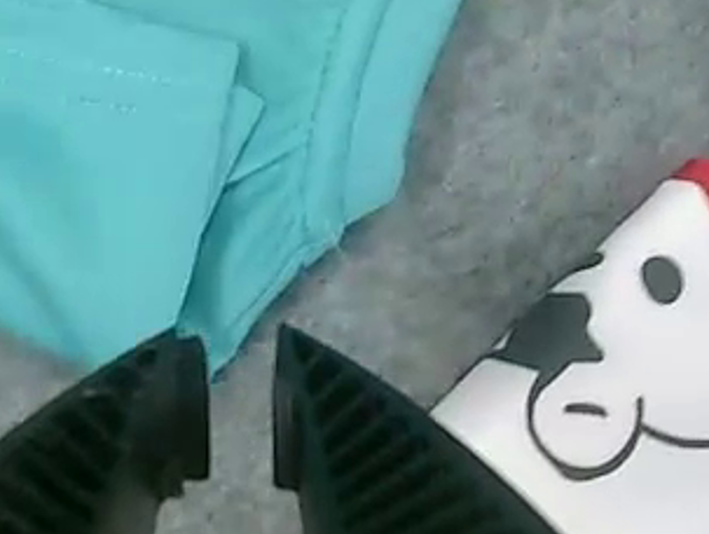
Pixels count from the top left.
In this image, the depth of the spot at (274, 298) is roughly 0.243m.
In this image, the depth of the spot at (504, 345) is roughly 0.241m.
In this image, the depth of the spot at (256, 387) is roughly 0.247m.
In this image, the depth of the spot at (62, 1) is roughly 0.211m.
